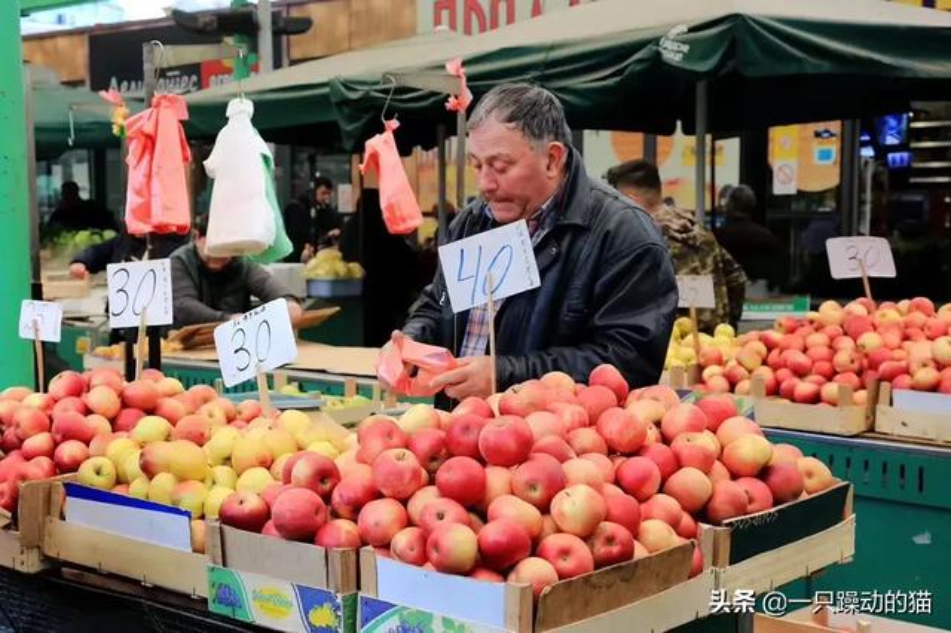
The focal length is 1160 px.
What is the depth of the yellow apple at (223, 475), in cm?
264.2
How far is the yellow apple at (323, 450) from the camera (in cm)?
267.3
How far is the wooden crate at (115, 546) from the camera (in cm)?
244.5
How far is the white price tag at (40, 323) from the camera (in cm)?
398.2
